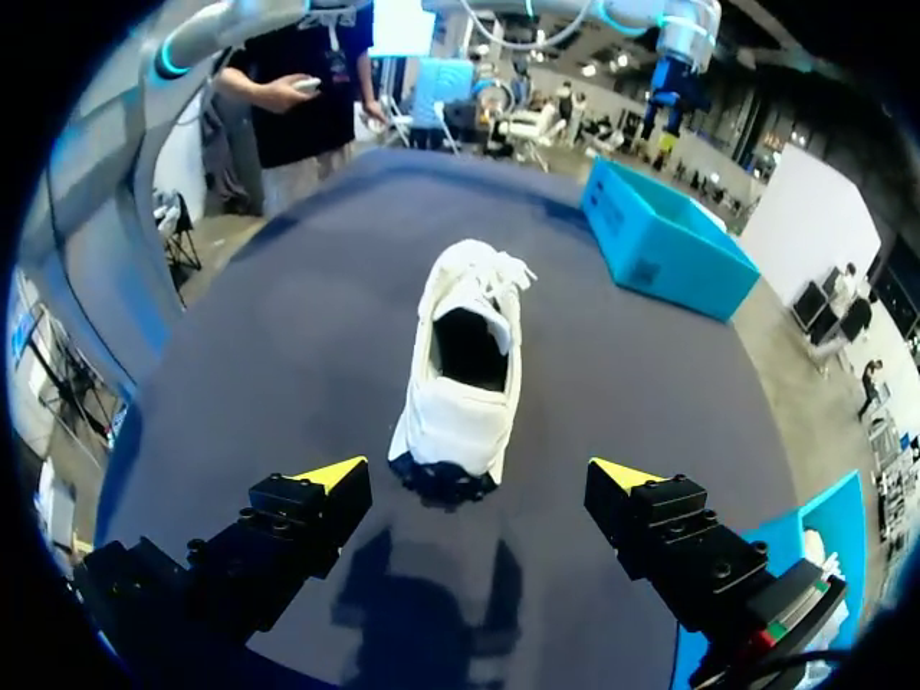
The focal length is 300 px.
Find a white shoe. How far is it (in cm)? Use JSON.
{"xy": [452, 408], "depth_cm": 14.6}
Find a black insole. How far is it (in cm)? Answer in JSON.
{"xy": [470, 358], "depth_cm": 24.8}
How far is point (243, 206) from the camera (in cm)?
178.9
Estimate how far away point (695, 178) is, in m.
4.440
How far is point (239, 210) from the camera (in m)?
1.815
